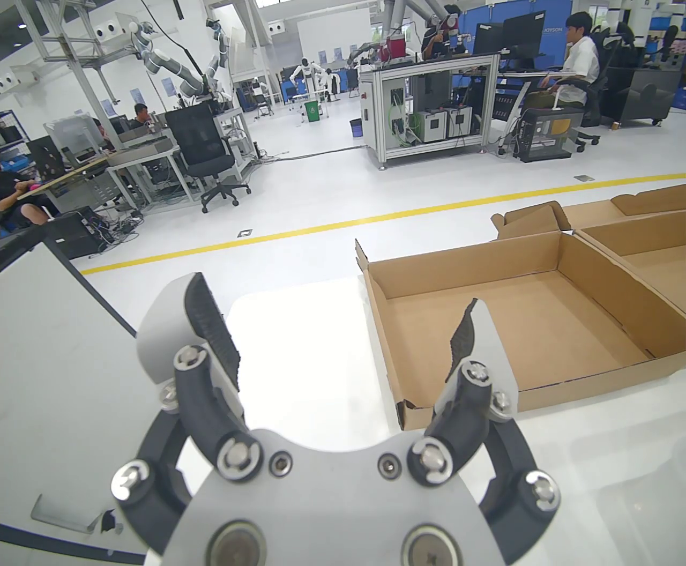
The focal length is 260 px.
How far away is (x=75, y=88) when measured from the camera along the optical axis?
319.5 cm

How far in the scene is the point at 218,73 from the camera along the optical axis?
3.640m

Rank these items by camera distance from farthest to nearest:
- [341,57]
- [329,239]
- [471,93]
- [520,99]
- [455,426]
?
1. [341,57]
2. [471,93]
3. [520,99]
4. [329,239]
5. [455,426]

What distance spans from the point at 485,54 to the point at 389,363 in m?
3.389

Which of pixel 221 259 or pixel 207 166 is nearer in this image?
pixel 221 259

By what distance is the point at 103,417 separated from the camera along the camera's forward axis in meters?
0.423

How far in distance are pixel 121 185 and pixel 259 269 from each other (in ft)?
9.129

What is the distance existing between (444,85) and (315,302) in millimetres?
3676

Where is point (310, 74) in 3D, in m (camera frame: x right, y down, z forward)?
(-0.527, -4.753, 5.543)

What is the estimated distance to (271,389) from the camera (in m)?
0.342

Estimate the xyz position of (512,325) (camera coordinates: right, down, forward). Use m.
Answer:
(0.242, 0.053, 0.341)

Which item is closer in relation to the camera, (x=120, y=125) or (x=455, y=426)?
(x=455, y=426)

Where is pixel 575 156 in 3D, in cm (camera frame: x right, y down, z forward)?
(242.3, -130.3, 238.8)

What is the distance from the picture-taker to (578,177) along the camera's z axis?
208.0cm

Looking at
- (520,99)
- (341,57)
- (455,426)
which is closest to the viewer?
(455,426)

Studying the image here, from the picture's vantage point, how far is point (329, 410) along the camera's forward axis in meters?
0.309

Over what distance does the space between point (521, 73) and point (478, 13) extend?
1211 mm

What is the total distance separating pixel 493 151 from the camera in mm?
2781

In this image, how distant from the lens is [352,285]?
0.473 meters

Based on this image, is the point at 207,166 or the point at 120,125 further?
the point at 120,125

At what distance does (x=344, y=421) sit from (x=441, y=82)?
381.8 centimetres

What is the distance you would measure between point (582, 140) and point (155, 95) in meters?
5.449

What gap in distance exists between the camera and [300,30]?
4926 mm
